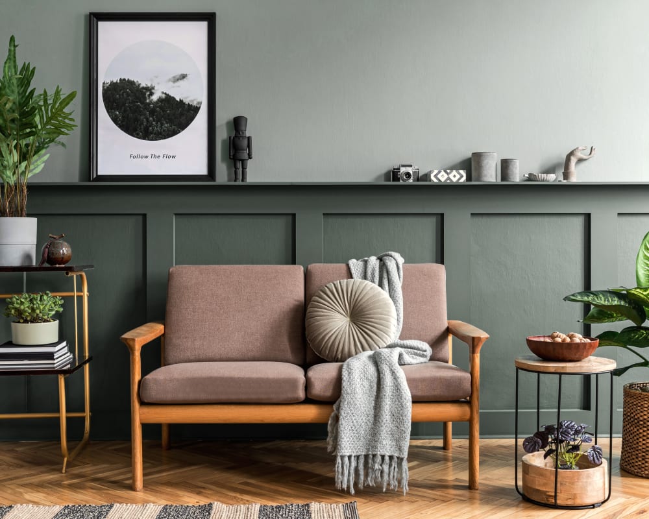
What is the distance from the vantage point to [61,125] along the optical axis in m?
2.91

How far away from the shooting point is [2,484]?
2584 millimetres

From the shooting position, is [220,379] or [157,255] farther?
[157,255]

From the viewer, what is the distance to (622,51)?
333 centimetres

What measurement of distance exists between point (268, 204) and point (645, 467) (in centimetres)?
212

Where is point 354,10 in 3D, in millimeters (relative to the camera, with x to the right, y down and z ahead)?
(159, -1311, 3299)

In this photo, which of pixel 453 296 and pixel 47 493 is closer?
pixel 47 493

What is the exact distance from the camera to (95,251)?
3.25 metres

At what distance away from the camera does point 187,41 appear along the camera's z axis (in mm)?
3270

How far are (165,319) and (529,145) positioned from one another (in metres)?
2.09

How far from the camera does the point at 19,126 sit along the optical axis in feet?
9.40

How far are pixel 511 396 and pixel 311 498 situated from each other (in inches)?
53.4

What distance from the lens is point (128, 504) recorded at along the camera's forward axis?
234 cm

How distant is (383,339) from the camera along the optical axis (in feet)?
9.11

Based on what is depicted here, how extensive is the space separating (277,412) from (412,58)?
1976 mm

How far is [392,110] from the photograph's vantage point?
130 inches

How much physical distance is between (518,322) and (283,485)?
1.51 metres

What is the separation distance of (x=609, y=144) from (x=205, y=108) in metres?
2.14

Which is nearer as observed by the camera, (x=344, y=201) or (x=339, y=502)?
(x=339, y=502)

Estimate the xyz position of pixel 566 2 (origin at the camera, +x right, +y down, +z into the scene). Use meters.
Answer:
(1.28, -1.35, 3.31)

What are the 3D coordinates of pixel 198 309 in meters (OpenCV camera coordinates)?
(-0.59, 0.23, 2.94)
